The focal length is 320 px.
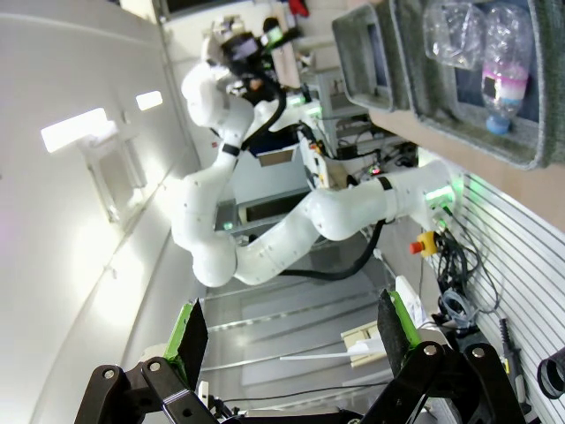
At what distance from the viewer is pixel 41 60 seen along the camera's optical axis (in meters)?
1.751

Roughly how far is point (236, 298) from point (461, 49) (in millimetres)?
4181

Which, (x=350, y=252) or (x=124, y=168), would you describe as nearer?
(x=124, y=168)

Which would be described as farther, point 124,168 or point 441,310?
point 124,168

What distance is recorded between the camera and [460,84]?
422 mm

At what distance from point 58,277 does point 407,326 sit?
2.130 meters

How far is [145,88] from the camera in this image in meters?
3.719

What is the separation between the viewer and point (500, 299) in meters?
0.642

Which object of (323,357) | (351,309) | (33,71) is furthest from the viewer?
(351,309)

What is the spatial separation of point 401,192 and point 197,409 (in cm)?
79.8

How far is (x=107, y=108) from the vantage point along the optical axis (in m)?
2.714

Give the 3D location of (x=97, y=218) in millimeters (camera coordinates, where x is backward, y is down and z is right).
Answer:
(-2219, -13, -1421)

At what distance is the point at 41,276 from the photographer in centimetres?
151.4

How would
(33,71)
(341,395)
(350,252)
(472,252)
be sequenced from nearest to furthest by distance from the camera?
(472,252) < (33,71) < (341,395) < (350,252)

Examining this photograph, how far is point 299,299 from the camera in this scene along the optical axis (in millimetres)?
4045

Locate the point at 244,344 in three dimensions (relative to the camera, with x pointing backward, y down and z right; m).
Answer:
(-3.607, 1.472, -0.440)

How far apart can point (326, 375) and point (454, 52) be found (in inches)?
130.75

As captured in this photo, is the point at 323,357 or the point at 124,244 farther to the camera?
the point at 323,357

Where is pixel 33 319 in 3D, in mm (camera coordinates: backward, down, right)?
(-1357, 552, -1379)

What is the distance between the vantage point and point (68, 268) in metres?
1.765

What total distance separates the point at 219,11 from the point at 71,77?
3439 mm

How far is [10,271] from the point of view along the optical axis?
1.276 meters

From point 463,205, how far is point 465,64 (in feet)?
1.612
